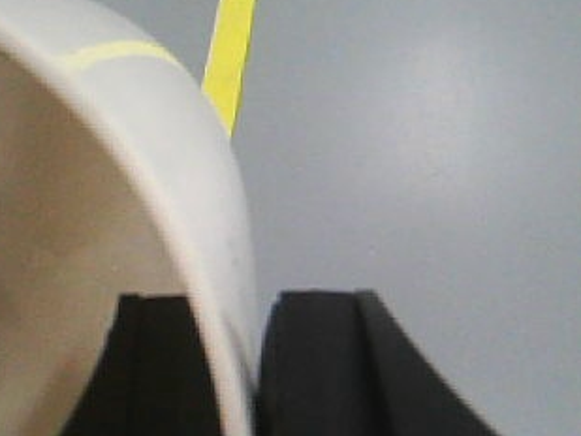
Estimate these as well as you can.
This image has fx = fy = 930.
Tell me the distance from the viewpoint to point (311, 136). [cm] about 126.1 centimeters
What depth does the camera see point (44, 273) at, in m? about 0.201 meters
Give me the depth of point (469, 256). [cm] about 119.6 centimeters
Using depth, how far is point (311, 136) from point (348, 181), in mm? about 85 millimeters
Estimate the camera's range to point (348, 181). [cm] about 123.0 centimeters
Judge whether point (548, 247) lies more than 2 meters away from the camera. no
